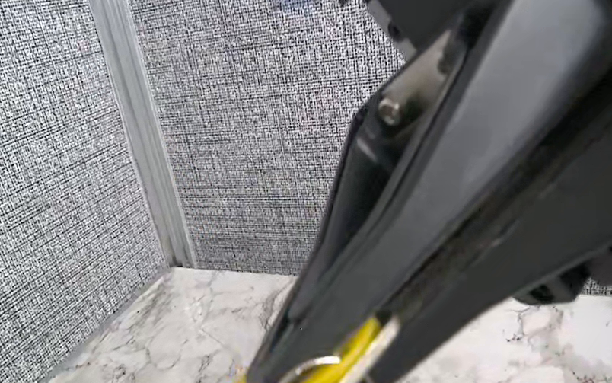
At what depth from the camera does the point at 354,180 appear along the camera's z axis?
115mm

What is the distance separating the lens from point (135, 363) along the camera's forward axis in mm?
579

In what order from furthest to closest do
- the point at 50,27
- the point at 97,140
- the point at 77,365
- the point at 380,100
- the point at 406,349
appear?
1. the point at 97,140
2. the point at 50,27
3. the point at 77,365
4. the point at 380,100
5. the point at 406,349

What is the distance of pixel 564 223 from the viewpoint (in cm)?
8.3

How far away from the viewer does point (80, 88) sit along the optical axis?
0.695 meters

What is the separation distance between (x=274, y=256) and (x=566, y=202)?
724mm

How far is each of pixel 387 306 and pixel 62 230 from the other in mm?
672

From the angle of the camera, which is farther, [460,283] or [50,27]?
[50,27]

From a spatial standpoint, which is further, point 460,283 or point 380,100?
point 380,100

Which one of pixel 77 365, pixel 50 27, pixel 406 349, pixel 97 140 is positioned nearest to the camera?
pixel 406 349

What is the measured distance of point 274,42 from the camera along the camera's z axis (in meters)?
0.672

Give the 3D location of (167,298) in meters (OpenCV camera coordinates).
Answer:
(-0.193, 0.143, 0.697)

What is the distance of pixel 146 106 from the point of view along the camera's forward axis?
2.520ft

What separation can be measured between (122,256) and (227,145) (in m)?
0.223

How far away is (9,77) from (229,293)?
0.362 m

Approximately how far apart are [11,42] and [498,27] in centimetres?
65.7

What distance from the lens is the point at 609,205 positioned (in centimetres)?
8.4

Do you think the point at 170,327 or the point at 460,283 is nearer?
the point at 460,283

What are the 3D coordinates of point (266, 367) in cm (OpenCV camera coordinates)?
(-0.7, 2.8, 8.4)

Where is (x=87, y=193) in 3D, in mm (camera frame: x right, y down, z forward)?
(-303, 5, 700)

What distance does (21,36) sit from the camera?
24.35 inches

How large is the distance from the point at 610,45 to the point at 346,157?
0.055 metres

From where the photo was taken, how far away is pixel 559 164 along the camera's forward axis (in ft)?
0.277
